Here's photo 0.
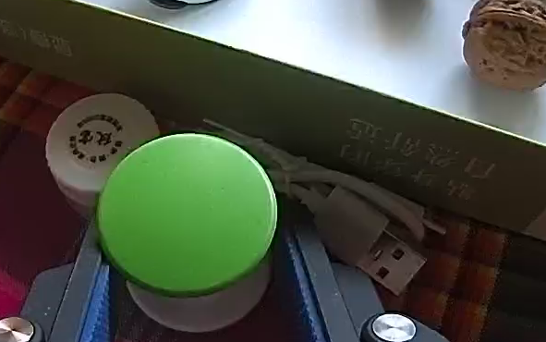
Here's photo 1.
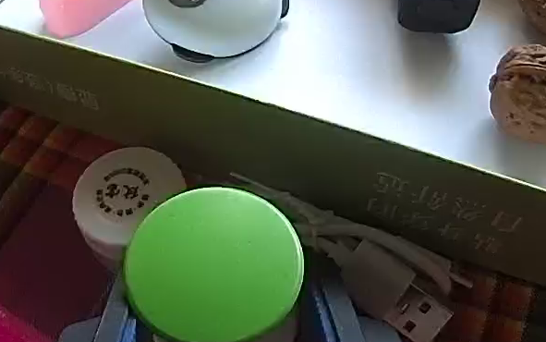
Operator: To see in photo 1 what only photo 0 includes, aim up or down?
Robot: down
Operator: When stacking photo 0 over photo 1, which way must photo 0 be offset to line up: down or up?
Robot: down
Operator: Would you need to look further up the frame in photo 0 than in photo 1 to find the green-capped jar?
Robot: yes
